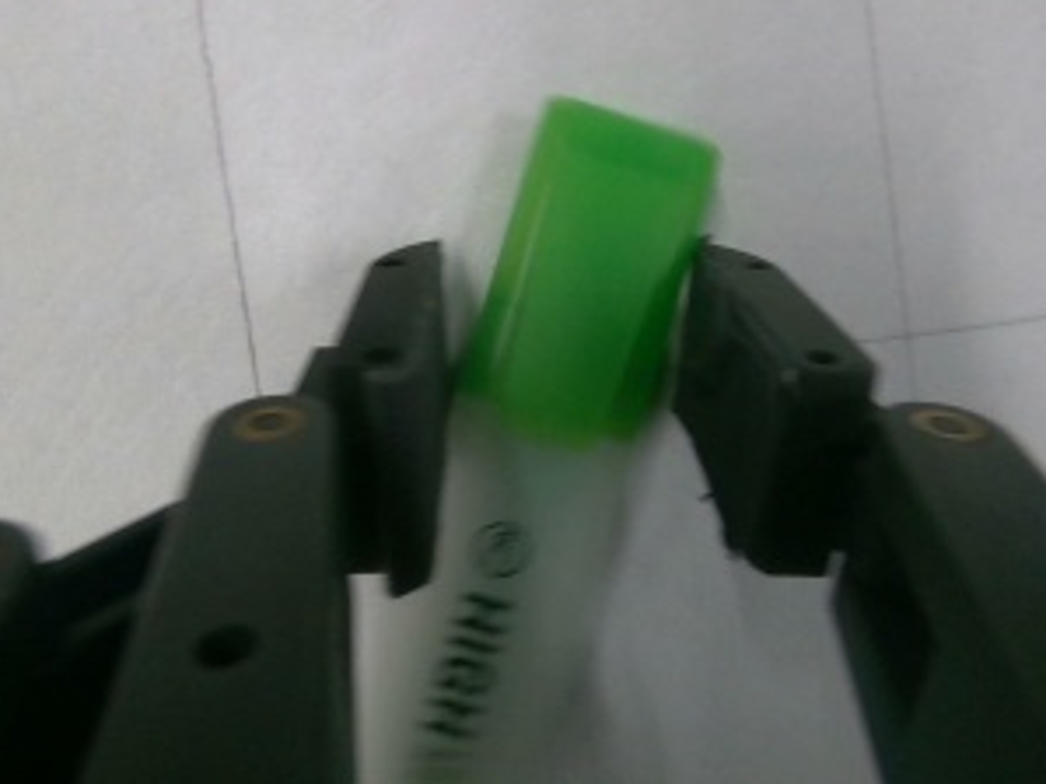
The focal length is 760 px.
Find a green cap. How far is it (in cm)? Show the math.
Location: (585, 267)
Opposite edges: (545, 437), (642, 119)
Span in pixels = √((642 - 545)² + (437 - 119)²) = 332 px
True span ≈ 4.3 cm
Depth = focal length × true span / span in pixels = 760 × 4.3 / 332 = 9.8 cm
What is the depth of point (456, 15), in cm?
10.6
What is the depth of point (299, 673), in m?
0.049
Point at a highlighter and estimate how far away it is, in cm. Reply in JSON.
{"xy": [543, 488], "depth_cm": 9.7}
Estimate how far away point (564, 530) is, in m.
0.099
